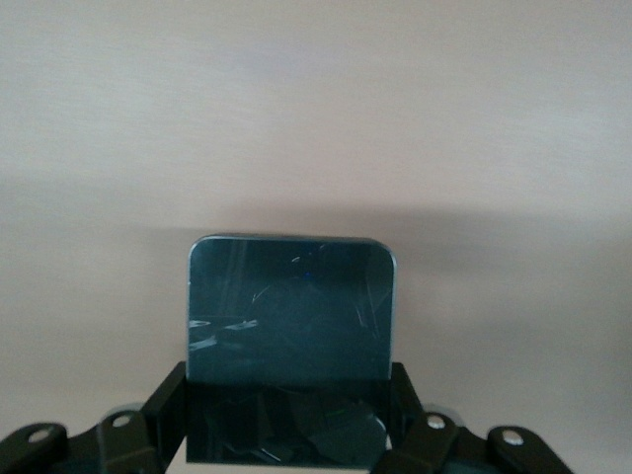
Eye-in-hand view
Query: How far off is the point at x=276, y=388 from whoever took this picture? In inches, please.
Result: 5.3 inches.
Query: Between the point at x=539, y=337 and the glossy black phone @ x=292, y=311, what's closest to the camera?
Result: The glossy black phone @ x=292, y=311.
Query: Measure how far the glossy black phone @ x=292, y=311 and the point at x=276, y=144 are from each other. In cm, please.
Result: 8.3 centimetres.
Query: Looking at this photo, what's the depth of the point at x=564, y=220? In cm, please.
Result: 18.9 centimetres.
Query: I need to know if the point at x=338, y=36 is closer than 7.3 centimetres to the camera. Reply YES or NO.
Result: NO.
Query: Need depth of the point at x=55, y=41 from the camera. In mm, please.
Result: 167 millimetres.
